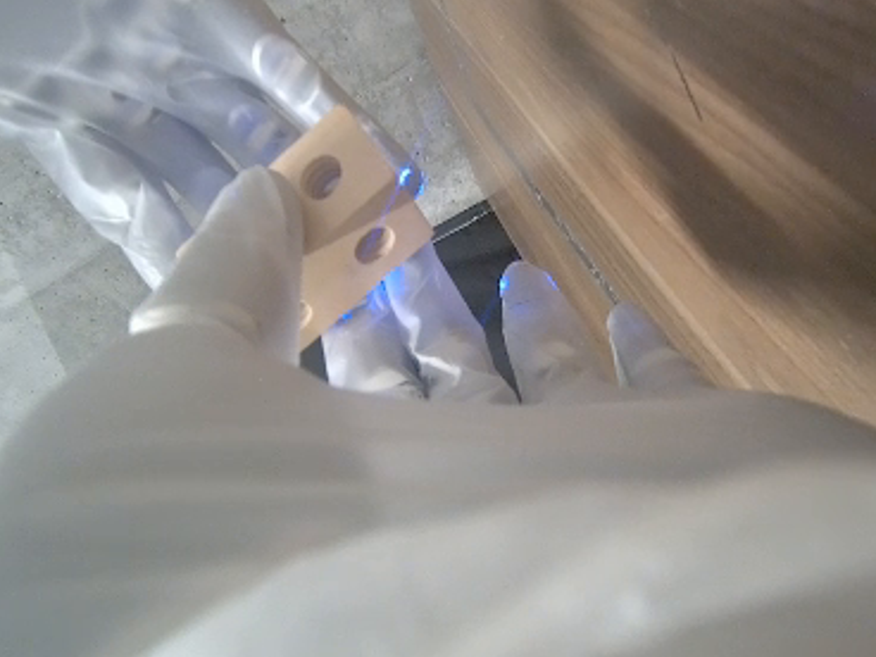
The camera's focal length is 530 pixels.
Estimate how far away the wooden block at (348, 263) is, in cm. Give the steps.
Real size ≈ 1.7 cm
Edge pixels: (331, 243), (370, 288)
Size in pixels = √((370 − 331)² + (288 − 243)²) = 60 px
Depth = focal length × real size ÷ size in pixels = 530 × 1.7 ÷ 60 = 15.0 cm
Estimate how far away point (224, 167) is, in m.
0.20
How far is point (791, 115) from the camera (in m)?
0.13
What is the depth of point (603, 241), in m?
0.34
